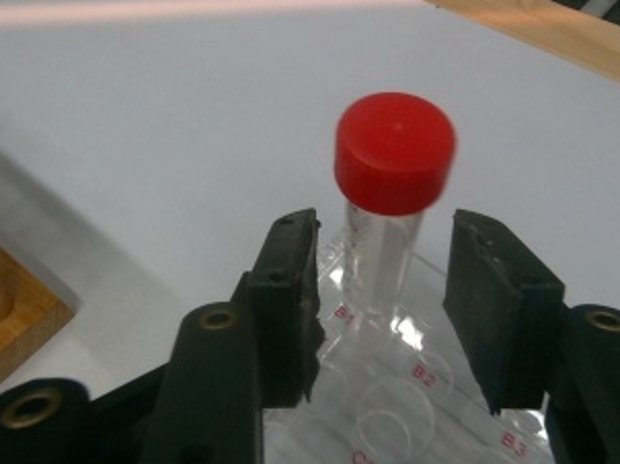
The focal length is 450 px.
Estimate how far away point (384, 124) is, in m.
0.076
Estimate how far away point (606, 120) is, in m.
0.257
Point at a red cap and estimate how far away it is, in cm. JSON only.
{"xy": [397, 136], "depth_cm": 7.4}
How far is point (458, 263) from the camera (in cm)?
9.7
